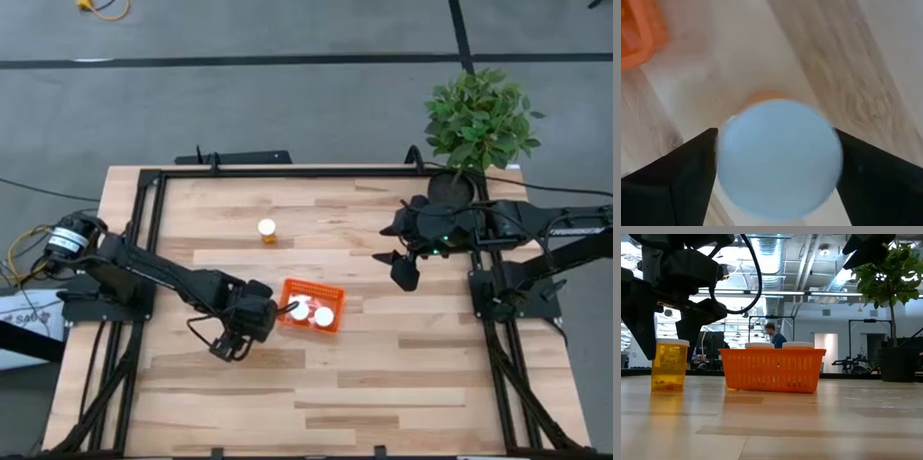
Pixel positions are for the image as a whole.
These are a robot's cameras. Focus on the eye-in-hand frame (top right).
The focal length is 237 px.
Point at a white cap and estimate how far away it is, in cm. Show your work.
Position in the image: (777, 159)
Opposite edges: (719, 132), (835, 185)
Apparent size = sqrt((835 - 719)^2 + (185 - 132)^2) = 128 px
Physical size ≈ 4.6 cm
Distance from the camera = focal length * physical size / apparent size = 237 * 4.6 / 128 = 8.5 cm
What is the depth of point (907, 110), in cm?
14.7
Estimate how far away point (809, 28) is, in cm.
14.1
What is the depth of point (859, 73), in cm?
14.4
